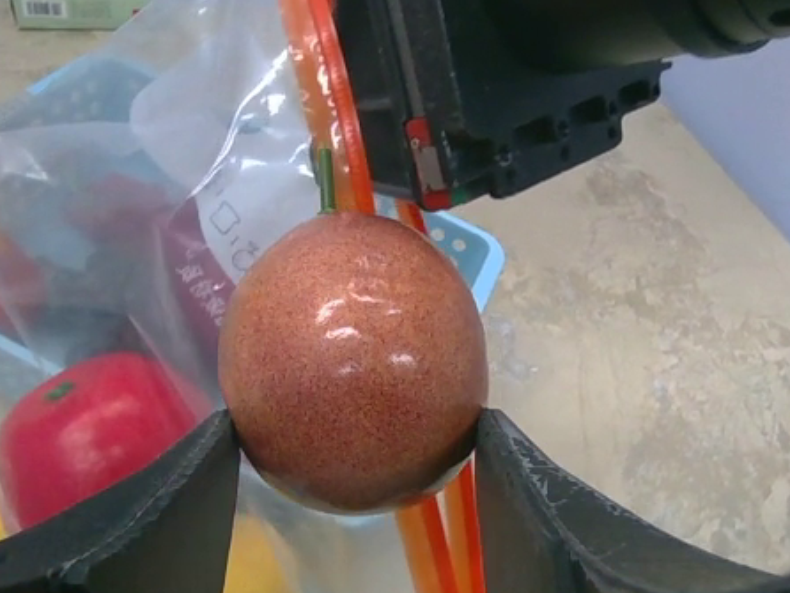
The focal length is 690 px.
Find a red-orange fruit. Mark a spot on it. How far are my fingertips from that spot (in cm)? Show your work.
Where the fingertips would meet: at (358, 426), depth ~ 14.8 cm
Red-orange fruit: at (349, 340), depth ~ 12.5 cm
Forward = object depth - fingertip depth = 12.5 - 14.8 = -2.3 cm
Right of the fingertips ~ 0.0 cm
Down from the fingertips ~ -1.9 cm
Distance = sqrt(forward**2 + right**2 + down**2) = sqrt((-2.3)**2 + 0.0**2 + (-1.9)**2) = 3.0 cm
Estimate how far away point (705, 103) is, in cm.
75.8
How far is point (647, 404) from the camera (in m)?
0.477
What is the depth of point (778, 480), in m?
0.464
